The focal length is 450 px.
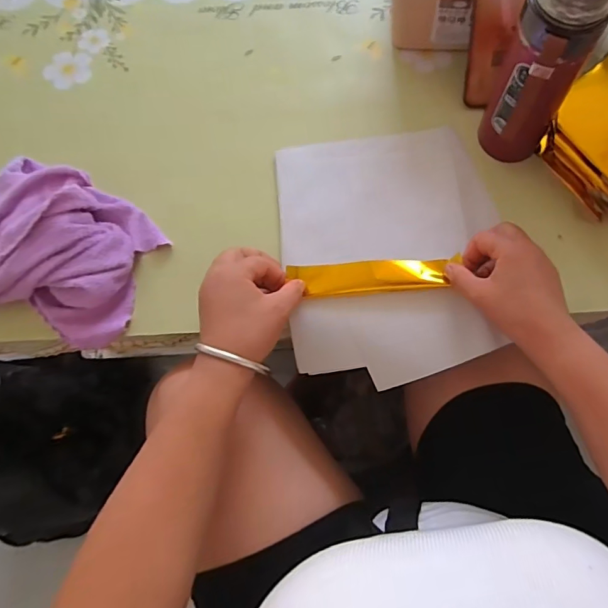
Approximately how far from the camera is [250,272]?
407 mm

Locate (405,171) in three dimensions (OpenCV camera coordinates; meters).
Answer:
(0.111, -0.143, 0.454)

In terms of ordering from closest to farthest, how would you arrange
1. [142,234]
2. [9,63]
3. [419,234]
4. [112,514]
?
[112,514] → [419,234] → [142,234] → [9,63]

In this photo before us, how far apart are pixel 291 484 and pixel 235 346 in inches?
6.94

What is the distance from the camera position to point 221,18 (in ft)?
1.795

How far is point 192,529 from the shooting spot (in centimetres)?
37.6

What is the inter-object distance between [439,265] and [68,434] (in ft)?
2.410

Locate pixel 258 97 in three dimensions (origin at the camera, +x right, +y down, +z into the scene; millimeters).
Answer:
(-51, -251, 531)

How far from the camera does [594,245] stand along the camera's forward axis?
416 mm

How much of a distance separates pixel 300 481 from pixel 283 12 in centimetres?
54.4

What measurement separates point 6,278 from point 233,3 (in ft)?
1.329

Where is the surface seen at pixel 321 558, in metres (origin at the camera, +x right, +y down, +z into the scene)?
(0.017, 0.167, 0.326)

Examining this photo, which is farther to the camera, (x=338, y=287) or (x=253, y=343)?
(x=338, y=287)

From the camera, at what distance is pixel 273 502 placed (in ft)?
1.540

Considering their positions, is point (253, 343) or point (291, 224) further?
point (291, 224)

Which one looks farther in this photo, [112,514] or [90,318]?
[90,318]

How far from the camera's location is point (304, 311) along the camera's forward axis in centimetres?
45.1

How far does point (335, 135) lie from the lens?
0.514 m

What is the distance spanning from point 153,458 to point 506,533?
0.256 meters

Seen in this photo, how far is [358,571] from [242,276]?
0.750 ft

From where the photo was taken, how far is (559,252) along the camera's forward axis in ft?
1.407

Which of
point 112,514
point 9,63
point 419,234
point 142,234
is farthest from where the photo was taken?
point 9,63

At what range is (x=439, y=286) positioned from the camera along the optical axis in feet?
1.387
